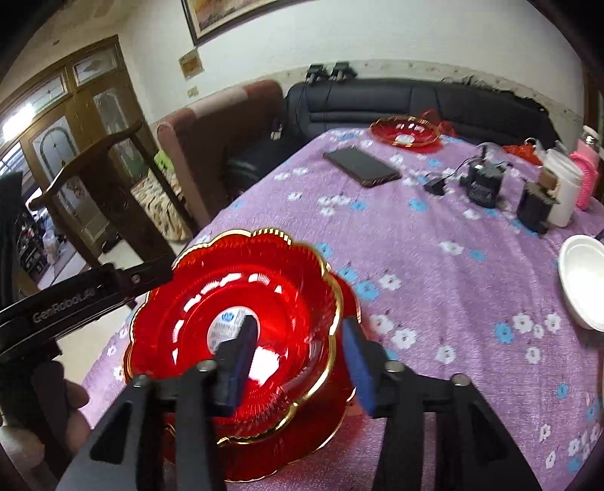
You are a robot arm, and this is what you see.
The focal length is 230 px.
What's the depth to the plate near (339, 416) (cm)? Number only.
10.0

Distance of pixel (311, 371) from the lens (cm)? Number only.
10.7

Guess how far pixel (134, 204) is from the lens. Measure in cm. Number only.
56.1

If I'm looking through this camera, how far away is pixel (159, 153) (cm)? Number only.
203.2

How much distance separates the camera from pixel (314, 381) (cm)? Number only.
9.8

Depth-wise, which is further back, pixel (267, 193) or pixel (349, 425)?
pixel (267, 193)

